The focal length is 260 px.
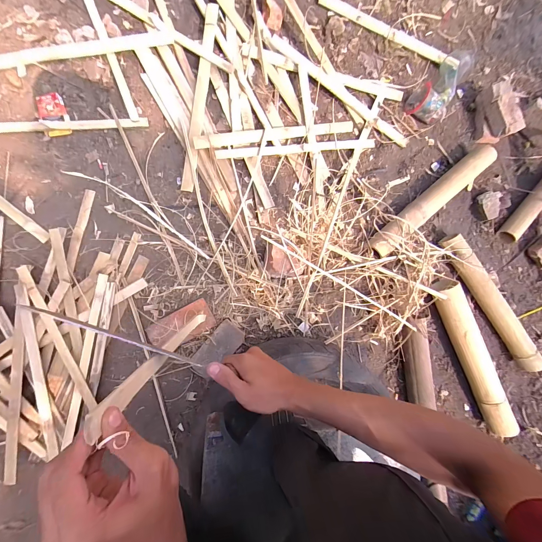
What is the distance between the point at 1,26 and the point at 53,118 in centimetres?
28.0

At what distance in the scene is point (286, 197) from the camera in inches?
32.30

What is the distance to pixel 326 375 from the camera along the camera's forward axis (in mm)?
639

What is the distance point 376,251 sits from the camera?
806 mm

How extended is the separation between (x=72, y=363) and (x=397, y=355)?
93.2 centimetres

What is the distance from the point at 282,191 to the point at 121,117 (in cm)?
49.9

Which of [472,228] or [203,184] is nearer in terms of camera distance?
[203,184]

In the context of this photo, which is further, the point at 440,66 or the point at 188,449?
the point at 440,66

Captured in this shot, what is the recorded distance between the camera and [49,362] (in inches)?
27.05

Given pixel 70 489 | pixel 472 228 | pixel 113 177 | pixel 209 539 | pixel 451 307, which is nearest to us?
pixel 70 489

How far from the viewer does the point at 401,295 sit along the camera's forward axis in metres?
0.819

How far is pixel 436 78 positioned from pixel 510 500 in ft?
3.701

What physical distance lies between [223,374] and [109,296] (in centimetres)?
49.1

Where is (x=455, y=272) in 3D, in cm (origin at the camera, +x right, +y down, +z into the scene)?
(61.3, 0.5, 87.0)

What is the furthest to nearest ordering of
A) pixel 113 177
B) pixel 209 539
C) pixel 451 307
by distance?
1. pixel 451 307
2. pixel 113 177
3. pixel 209 539

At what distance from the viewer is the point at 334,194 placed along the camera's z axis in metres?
0.805

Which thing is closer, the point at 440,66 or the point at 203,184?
the point at 203,184

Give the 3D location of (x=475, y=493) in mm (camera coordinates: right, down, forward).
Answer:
(235, 256, 302)

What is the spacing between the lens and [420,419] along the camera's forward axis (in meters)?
0.348

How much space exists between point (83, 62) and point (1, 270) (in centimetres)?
60.4

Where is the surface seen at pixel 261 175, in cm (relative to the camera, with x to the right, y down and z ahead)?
(-2.8, -28.9, 79.1)

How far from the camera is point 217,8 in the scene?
764 mm

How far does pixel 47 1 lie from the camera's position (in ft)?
2.389
